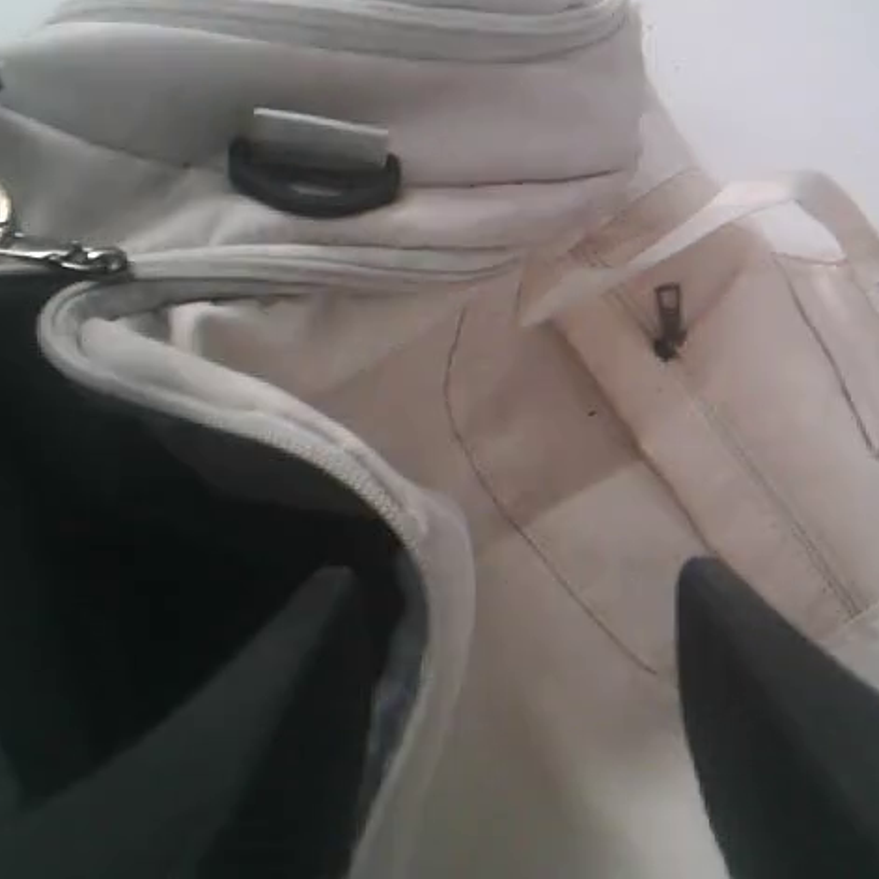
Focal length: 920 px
**Question:** In the end effector's frame, what is the left/right and up/down move toward the bag at (x=381, y=271) in cm? Reply in plain English.
**Answer:** 3.6 cm to the left and 1.2 cm up should do it.

**Question:** Would lining up on the small black clip at (x=670, y=323) mean heading right?
**Answer:** yes

**Question:** Advance the TCP 27 cm along its approach direction: would it remain short of the bag at (x=381, y=271)?
**Answer:** no

